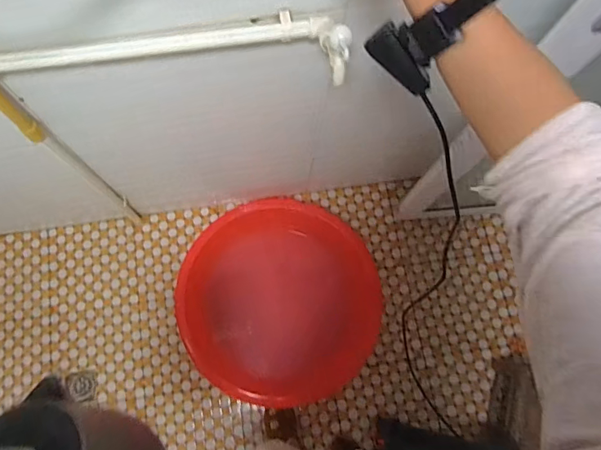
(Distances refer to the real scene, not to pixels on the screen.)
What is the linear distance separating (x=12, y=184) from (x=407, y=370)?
4.681ft

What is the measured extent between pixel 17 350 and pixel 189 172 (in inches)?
32.25

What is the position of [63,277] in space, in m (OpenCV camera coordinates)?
(-0.810, 0.180, 1.424)

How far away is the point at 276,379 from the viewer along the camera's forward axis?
4.451 feet

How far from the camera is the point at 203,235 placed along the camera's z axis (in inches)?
52.07

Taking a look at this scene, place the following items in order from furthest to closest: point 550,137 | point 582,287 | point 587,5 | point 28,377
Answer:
point 28,377, point 587,5, point 550,137, point 582,287

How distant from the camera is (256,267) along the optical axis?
1368mm

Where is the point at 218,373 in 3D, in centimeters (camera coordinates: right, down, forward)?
(-25.0, 44.9, 129.9)

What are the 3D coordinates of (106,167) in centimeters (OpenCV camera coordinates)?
(-62.2, -18.5, 135.1)

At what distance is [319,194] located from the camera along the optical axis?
1546 mm

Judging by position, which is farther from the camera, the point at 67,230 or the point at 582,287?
the point at 67,230

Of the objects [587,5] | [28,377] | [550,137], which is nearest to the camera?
[550,137]

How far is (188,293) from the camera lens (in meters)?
1.280

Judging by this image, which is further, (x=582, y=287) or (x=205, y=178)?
(x=205, y=178)

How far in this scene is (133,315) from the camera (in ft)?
4.630

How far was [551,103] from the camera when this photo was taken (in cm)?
34.0

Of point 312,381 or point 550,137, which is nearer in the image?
point 550,137

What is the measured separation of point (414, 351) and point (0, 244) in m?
1.425

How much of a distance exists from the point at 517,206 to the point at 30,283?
5.013 ft

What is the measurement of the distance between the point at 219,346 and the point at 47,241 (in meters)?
0.720

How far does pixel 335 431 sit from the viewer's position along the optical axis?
1.344 m

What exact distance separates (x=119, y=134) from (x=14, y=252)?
57.6 centimetres

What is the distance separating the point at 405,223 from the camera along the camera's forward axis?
1.501 meters
